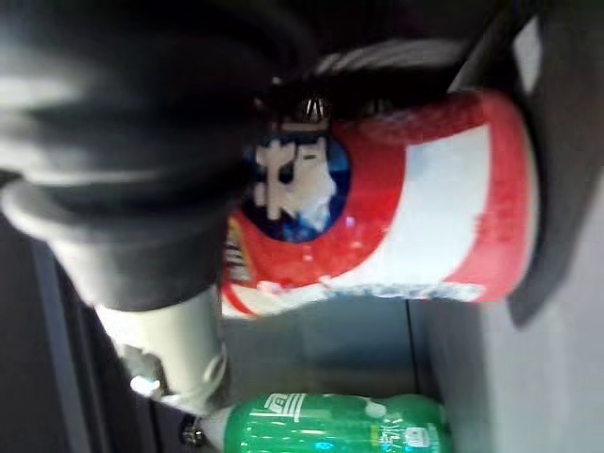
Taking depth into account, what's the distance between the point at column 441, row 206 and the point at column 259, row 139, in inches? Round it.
2 inches
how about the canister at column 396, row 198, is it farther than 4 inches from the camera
no
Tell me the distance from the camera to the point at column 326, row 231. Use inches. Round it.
4 inches
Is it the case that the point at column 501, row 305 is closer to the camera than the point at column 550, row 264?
no
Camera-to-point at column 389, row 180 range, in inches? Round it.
3 inches
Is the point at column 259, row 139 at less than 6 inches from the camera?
yes
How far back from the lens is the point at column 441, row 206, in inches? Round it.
3 inches
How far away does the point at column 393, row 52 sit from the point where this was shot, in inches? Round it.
3 inches
